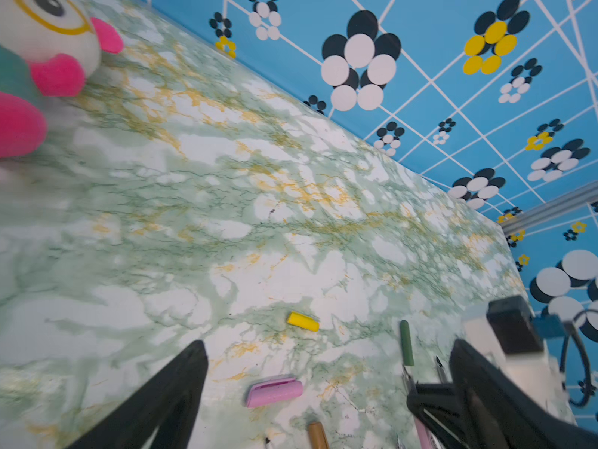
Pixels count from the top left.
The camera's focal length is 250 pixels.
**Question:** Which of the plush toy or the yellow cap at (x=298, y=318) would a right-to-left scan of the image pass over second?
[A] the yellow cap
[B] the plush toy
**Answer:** [B] the plush toy

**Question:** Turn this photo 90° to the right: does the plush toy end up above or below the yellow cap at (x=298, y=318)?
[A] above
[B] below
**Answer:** [A] above

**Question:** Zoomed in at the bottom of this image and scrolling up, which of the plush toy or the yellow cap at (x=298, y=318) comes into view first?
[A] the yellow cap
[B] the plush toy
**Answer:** [A] the yellow cap

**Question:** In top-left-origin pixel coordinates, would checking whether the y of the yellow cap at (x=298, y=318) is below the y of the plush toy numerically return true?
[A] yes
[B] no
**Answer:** [B] no

